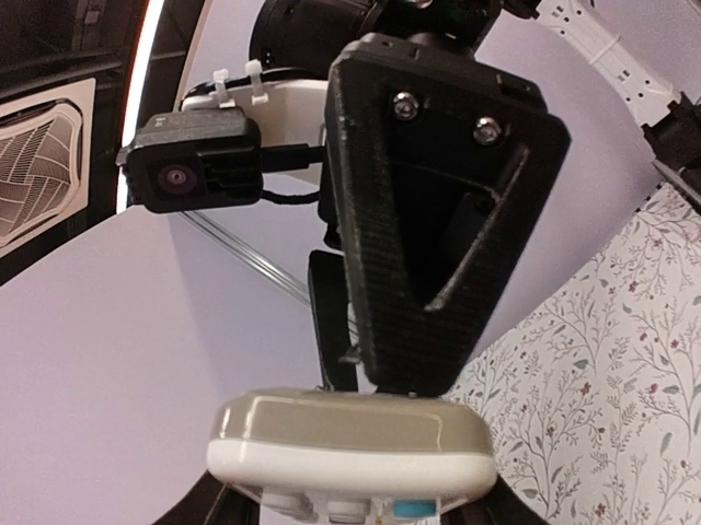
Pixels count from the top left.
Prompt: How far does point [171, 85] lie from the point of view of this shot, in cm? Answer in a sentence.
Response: The camera is separated from point [171, 85] by 229.9 cm.

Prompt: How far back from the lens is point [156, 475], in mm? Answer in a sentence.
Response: The depth of point [156, 475] is 512 mm.

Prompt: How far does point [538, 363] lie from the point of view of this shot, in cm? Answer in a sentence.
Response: The camera sees point [538, 363] at a depth of 55.4 cm.

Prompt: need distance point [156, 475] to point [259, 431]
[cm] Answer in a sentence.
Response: Taking depth into account, point [156, 475] and point [259, 431] are 65.8 cm apart.

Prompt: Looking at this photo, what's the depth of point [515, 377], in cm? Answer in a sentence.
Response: Point [515, 377] lies at roughly 59.3 cm from the camera.

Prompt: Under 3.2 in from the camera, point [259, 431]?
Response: Yes

